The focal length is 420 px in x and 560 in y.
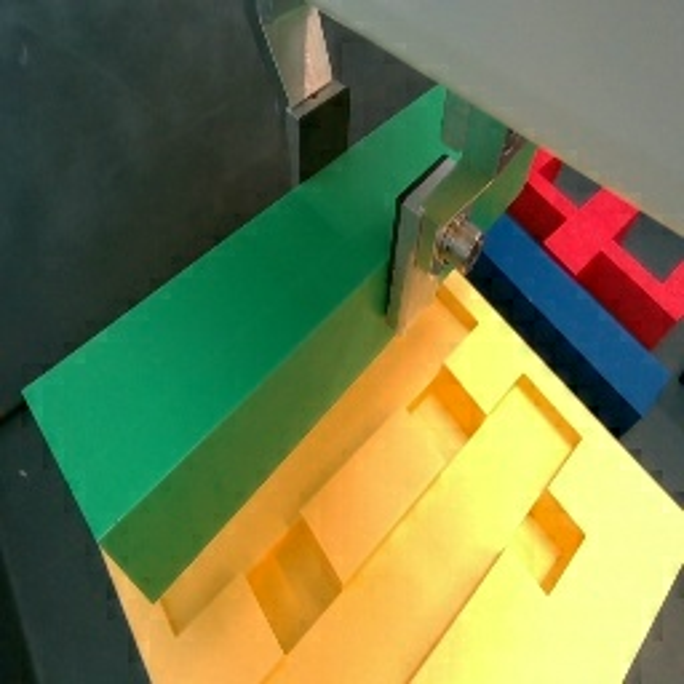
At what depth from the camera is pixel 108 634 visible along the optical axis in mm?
220

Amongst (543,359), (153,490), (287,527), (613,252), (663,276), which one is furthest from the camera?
(663,276)

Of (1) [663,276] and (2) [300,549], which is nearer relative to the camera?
(2) [300,549]

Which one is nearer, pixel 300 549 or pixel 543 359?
pixel 300 549

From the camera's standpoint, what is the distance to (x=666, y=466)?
275 mm

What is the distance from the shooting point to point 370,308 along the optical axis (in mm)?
126

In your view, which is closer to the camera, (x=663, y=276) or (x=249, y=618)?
(x=249, y=618)

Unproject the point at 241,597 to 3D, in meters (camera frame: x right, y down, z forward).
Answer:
(-0.041, 0.083, 0.183)

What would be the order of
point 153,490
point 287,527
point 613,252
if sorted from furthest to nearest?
point 613,252, point 287,527, point 153,490

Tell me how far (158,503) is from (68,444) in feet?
0.071

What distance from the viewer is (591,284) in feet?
1.093

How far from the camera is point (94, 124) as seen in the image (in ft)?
0.897

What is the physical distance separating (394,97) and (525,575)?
325 millimetres

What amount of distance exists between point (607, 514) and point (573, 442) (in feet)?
0.107

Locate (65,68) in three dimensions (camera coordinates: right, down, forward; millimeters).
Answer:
(-169, -131, 261)

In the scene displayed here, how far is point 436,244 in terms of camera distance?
10.5 centimetres

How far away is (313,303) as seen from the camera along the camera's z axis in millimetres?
112

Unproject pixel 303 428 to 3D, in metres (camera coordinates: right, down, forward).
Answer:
(-0.009, 0.019, 0.128)

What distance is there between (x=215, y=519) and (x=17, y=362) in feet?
0.757

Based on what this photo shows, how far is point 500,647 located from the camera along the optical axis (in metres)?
0.179

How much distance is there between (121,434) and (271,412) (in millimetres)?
35

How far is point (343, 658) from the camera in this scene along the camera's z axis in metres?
0.183

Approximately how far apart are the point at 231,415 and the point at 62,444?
0.117ft
